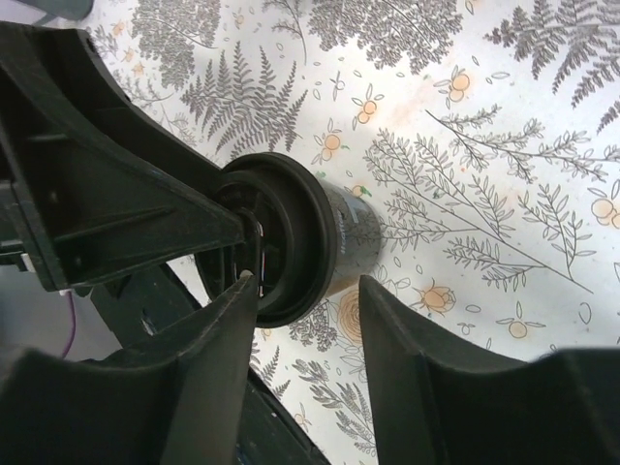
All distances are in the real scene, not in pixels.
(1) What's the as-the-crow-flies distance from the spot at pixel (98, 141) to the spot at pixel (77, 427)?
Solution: Approx. 13.0 centimeters.
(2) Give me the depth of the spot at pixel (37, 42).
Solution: Approx. 17.1 centimeters.
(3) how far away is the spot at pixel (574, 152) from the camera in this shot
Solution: Approx. 19.9 centimeters.
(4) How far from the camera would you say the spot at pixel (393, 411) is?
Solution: Approx. 8.8 centimeters.
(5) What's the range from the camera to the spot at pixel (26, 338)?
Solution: Approx. 60.8 centimeters.
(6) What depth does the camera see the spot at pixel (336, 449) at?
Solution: Approx. 28.1 centimeters.
